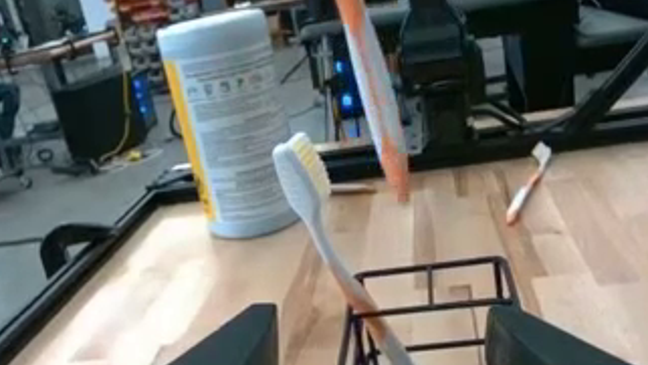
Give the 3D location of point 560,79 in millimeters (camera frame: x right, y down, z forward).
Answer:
(341, -148, 951)

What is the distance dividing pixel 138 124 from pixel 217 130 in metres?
3.381

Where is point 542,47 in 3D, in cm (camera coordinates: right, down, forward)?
(31.0, -19.2, 94.0)

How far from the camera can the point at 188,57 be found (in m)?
0.564

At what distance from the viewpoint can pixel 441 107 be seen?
675 millimetres

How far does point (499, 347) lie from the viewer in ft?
0.317

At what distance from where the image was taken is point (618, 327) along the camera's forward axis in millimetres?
382

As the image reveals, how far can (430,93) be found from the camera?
67.2cm

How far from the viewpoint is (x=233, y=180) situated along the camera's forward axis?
591mm

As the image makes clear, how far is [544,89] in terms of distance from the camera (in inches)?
37.67

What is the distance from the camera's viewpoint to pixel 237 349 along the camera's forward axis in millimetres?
85

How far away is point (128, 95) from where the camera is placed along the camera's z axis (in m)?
3.726

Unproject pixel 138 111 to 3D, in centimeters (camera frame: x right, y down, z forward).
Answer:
(-107.0, -40.3, 379.0)
